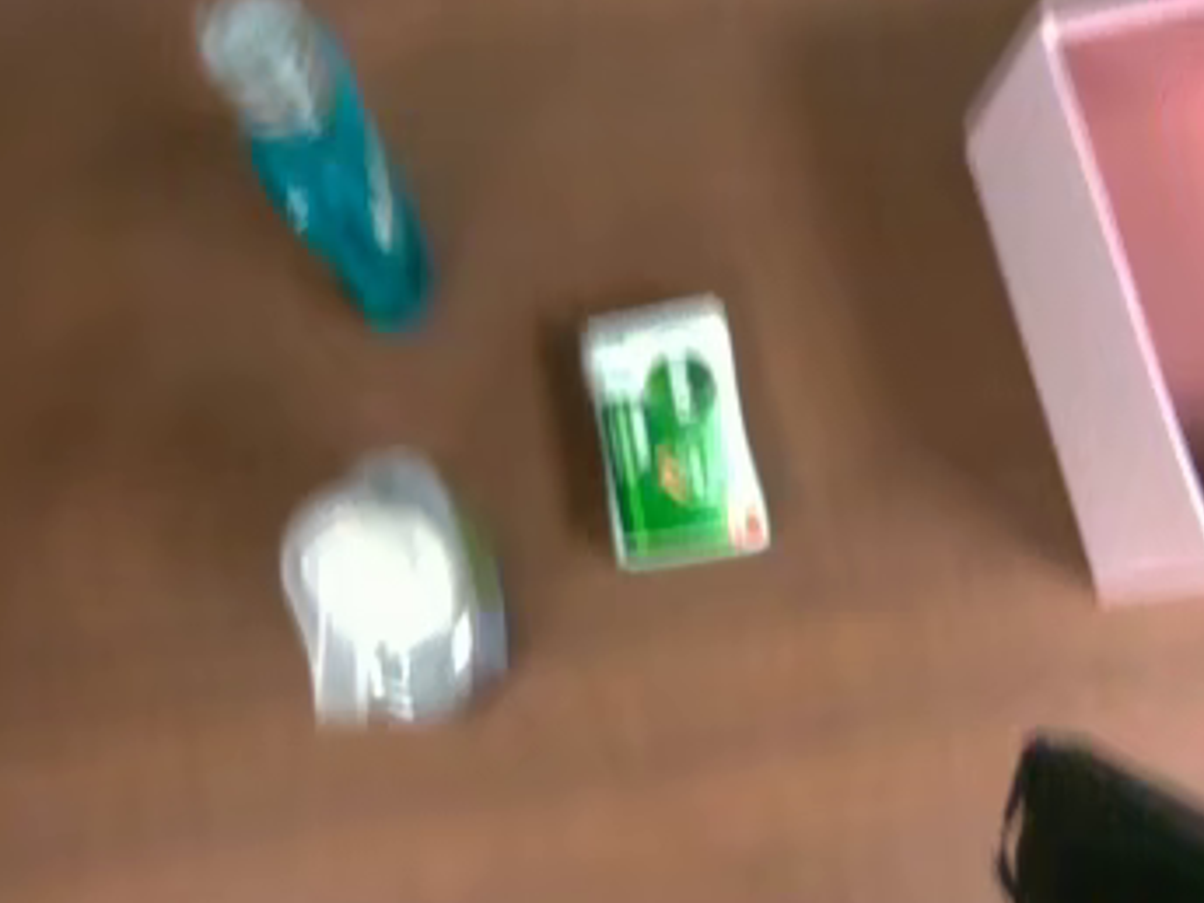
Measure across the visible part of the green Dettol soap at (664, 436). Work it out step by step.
Real size ≈ 5.2 cm
Edge pixels: (603, 449), (741, 422)
Apparent size = √((741 - 603)² + (449 - 422)²) = 141 px
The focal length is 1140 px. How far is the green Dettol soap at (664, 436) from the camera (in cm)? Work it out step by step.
Distance = focal length × real size / apparent size = 1140 × 5.2 / 141 = 42.0 cm
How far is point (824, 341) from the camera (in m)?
0.457
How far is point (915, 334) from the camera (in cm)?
45.3
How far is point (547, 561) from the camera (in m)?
0.453
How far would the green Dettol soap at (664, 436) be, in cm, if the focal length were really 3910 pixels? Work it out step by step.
Distance = focal length × real size / apparent size = 3910 × 5.2 / 141 = 144.2 cm
